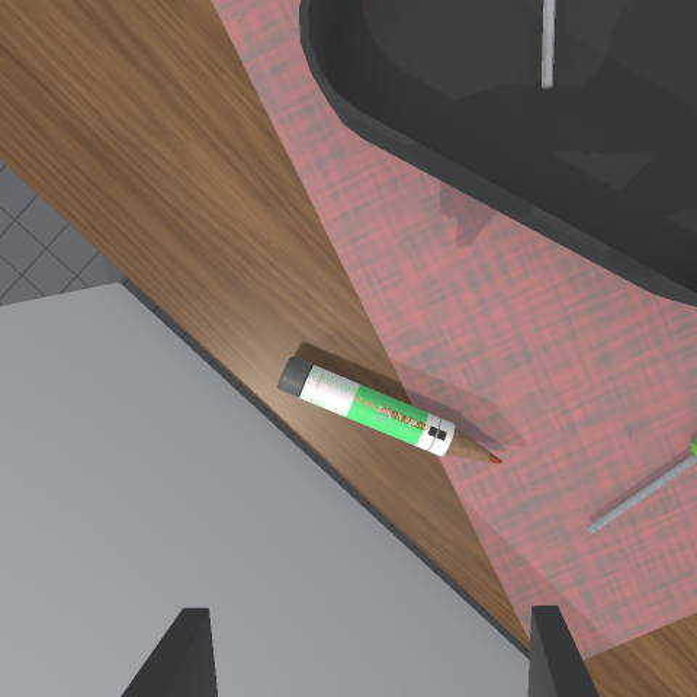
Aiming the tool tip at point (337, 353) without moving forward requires 3.4 centimetres to the left and 1.5 centimetres up.
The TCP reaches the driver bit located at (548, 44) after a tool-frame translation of 6.9 centimetres to the right, 16.3 centimetres up and 19.3 centimetres forward.
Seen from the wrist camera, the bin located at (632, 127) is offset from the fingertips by 11.3 centimetres to the right.
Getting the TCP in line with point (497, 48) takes 4.6 centimetres to the right and 16.2 centimetres up.
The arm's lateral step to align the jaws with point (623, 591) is 12.9 centimetres to the right.
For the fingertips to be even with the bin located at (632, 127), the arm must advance 19.9 centimetres.
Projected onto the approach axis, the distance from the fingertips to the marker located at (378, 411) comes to 17.8 centimetres.
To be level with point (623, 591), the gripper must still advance 19.9 centimetres.
